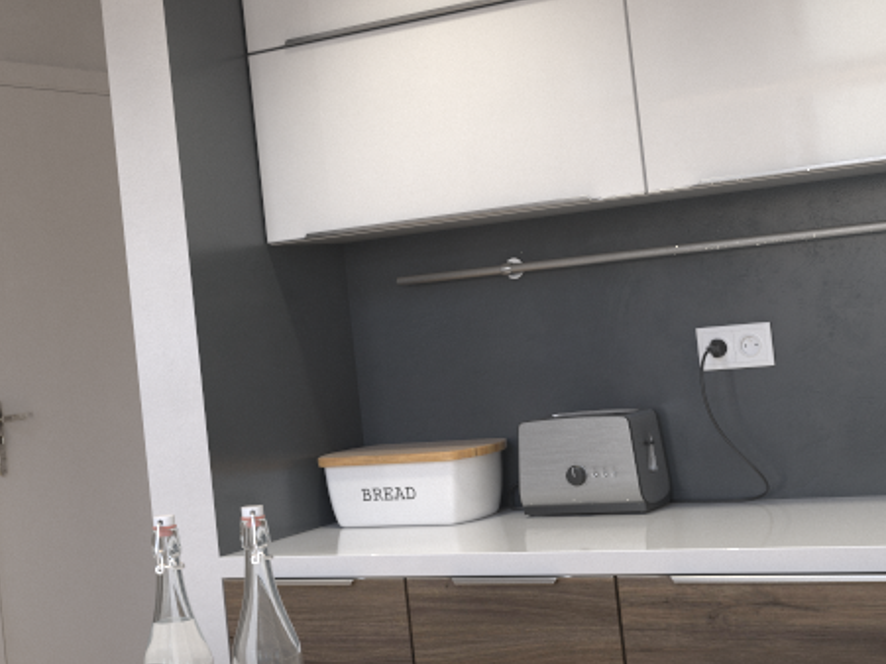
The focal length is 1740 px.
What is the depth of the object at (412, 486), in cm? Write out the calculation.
Opposite edges: (327, 487), (503, 478)
Real size ~ 36.7 cm
Apparent size = sqrt((503 - 327)**2 + (487 - 478)**2) = 176 px
Distance from the camera = focal length * real size / apparent size = 1740 * 36.7 / 176 = 362.8 cm
